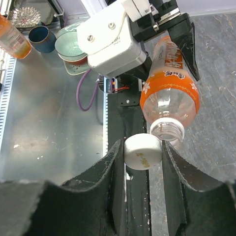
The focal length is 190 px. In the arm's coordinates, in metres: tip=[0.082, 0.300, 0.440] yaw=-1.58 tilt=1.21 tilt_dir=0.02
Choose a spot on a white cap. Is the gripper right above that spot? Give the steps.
White cap: at (143, 151)
Going straight down, the gripper lands at: (144, 145)
Gap right in the picture ~ 0.001 m
Gap up in the picture ~ -0.008 m
Picture right, in the arm's axes = (cos(yaw), sin(yaw)) = (cos(-1.58), sin(-1.58)) = (-0.009, -1.000)
Picture up, in the arm's axes = (-sin(yaw), cos(yaw)) = (1.000, -0.009)
Move = gap right * picture right + gap up * picture up = 0.001 * (-0.009, -1.000) + (-0.008) * (1.000, -0.009) = (-0.008, -0.001) m
Target = tip + move = (0.082, 0.300) + (-0.008, -0.001) = (0.074, 0.299) m
Length of the move = sqrt((-0.008)**2 + (-0.001)**2) = 0.008 m
Lined up (within 0.02 m)? 0.008 < 0.02, so yes
